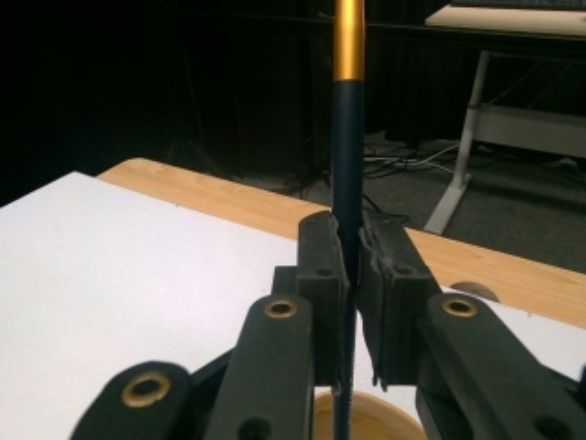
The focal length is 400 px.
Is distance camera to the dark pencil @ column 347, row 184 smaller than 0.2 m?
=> Yes
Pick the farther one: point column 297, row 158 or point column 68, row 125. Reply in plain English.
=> The more distant is point column 297, row 158.
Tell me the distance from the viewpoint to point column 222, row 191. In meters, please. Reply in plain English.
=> The camera is 0.56 m from point column 222, row 191.
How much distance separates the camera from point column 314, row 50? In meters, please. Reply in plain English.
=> Maybe 1.40 m.
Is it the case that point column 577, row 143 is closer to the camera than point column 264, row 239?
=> No
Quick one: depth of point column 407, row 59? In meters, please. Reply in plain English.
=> Roughly 1.83 m.
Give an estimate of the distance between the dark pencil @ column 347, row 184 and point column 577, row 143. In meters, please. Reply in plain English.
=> Around 1.68 m.
